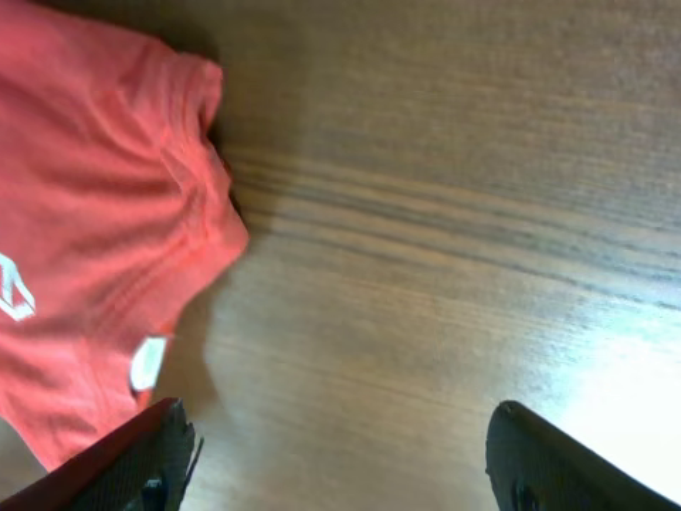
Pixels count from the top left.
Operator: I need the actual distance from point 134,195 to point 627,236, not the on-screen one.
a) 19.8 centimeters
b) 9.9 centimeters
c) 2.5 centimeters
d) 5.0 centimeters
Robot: a
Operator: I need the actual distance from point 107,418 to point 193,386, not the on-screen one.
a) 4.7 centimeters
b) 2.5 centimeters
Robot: a
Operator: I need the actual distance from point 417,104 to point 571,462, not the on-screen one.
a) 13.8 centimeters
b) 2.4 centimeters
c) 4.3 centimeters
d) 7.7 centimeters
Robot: a
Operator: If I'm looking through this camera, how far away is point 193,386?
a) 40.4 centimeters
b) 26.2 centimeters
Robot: b
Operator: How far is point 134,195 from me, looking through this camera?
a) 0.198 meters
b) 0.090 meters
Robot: a
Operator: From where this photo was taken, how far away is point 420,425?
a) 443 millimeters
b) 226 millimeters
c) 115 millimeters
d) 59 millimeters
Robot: b
